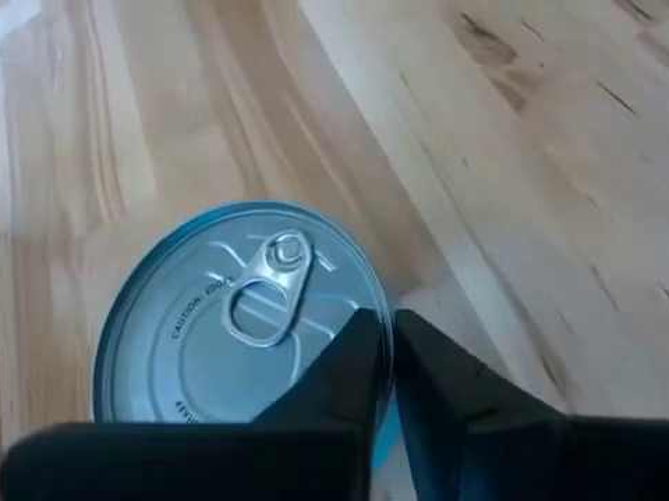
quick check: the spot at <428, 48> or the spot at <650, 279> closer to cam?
the spot at <650, 279>
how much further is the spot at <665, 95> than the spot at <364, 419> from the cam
6 centimeters
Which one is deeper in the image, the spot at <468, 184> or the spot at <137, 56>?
the spot at <137, 56>
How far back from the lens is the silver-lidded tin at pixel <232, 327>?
12 centimeters
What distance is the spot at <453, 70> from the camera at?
14 centimeters
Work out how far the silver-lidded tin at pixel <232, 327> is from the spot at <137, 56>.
13 centimeters
